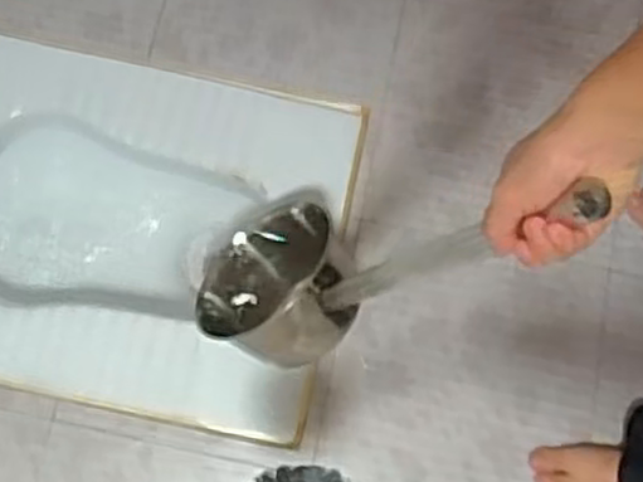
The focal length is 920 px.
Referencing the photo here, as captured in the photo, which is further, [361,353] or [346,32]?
[346,32]

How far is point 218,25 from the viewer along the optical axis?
116.1 cm

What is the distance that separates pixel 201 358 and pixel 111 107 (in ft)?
1.08

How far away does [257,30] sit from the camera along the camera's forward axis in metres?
1.17

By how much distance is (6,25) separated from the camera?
114.4cm

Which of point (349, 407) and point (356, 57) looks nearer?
point (349, 407)

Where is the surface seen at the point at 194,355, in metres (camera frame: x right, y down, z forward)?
(-0.149, 0.134, 1.079)

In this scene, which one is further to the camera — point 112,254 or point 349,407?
point 112,254

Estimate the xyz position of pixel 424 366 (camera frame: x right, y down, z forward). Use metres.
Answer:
(0.119, 0.145, 1.085)

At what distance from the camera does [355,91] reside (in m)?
1.17

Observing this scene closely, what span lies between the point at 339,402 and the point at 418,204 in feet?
0.83

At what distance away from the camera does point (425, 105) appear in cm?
117.2

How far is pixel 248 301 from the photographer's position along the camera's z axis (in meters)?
1.04

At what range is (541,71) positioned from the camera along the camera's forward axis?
1180 millimetres

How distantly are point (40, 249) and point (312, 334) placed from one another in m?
0.48

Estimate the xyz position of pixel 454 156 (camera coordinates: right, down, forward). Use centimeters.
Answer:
(16.5, -10.5, 114.0)

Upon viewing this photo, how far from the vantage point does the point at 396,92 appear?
1.18 metres

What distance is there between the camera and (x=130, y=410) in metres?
1.05

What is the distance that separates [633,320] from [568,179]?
63.2cm

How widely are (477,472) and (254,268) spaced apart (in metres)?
0.33

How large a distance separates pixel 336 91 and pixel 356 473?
46.8 centimetres
